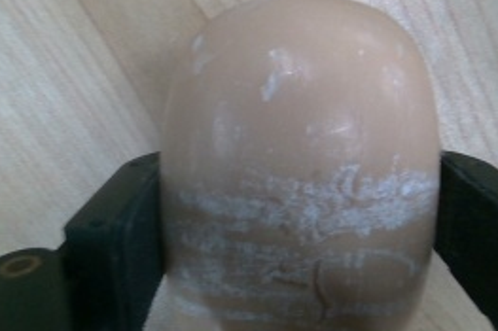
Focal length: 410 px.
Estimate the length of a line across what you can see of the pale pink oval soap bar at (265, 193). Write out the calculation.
True size ≈ 4.8 cm
Edge pixels: (161, 193), (436, 193)
Apparent size = 436 - 161 = 275 px
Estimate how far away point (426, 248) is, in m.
0.074
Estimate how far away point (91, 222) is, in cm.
6.1
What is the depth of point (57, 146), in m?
0.098
